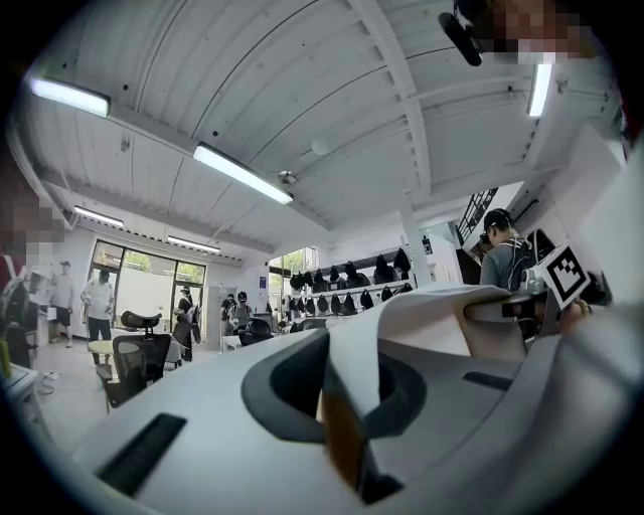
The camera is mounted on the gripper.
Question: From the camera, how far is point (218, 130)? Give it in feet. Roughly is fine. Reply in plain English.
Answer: The photo places point (218, 130) at a depth of 4 feet.

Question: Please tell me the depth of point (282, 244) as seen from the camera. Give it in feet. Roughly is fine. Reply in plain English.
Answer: Relative to the camera, point (282, 244) sits at a depth of 13 feet.

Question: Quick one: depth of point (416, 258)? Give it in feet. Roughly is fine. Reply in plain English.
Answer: Point (416, 258) is at a depth of 7 feet.

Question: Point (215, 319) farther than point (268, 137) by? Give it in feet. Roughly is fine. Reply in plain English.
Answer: Depth-wise, point (215, 319) exceeds point (268, 137) by 7 feet.

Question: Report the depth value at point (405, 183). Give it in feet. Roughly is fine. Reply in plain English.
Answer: Point (405, 183) sits 7 feet from the camera.

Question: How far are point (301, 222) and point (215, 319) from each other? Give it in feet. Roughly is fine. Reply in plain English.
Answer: The vector from point (301, 222) to point (215, 319) has a length of 11 feet.

